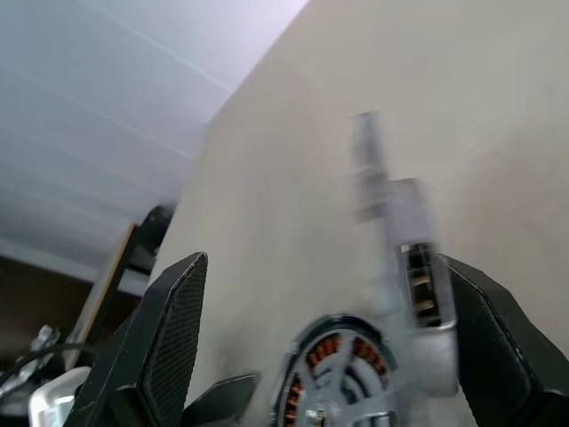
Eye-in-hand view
Estimate depth: the lid at (402,253). Answer: 3 inches
Estimate depth: the spot at (151,317). Answer: 3 inches
Estimate depth: the spot at (166,297). Answer: 3 inches
Estimate depth: the spot at (142,330). Answer: 3 inches
